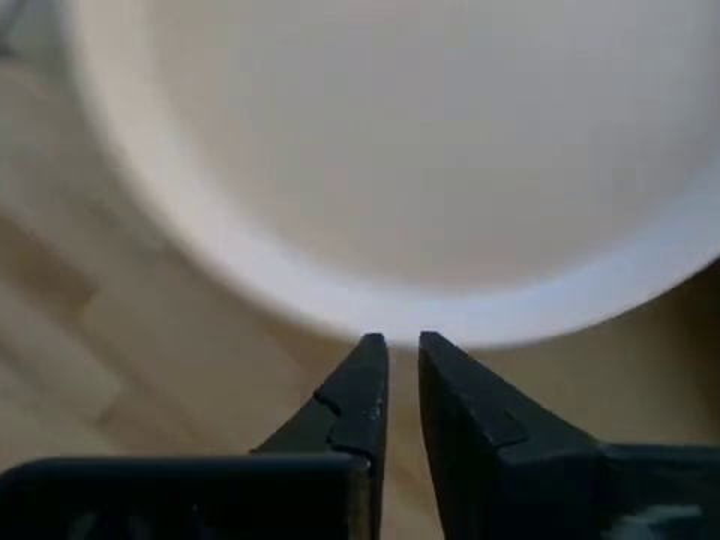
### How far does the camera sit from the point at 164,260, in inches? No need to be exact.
Close to 12 in.

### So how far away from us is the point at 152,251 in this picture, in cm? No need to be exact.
Roughly 31 cm.

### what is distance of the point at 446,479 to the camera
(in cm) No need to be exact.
It's roughly 8 cm from the lens.

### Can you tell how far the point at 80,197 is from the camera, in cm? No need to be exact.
Close to 31 cm.

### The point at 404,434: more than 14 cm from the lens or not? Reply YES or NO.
YES

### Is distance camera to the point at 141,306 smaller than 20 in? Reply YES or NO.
YES

